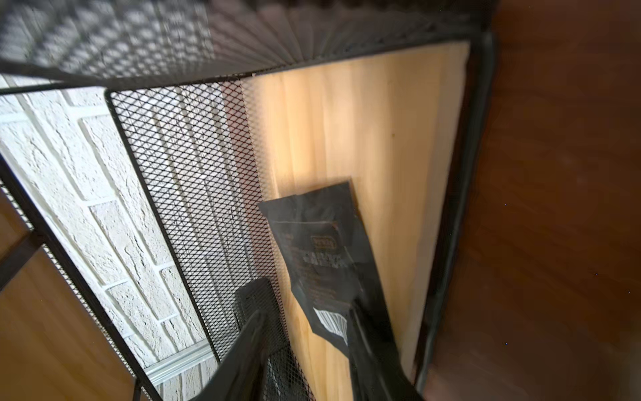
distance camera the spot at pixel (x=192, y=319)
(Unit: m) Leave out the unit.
0.571
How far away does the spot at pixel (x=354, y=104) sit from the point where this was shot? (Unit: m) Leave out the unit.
0.070
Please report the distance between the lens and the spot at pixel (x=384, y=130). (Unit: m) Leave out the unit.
0.064
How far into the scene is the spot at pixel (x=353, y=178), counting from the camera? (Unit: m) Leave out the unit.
0.080
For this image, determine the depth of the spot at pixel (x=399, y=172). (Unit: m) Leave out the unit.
0.064
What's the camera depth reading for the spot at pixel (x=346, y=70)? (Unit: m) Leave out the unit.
0.070
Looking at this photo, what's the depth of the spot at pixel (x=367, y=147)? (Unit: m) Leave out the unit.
0.071
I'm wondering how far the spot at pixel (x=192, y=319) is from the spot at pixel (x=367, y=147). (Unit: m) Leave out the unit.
0.667
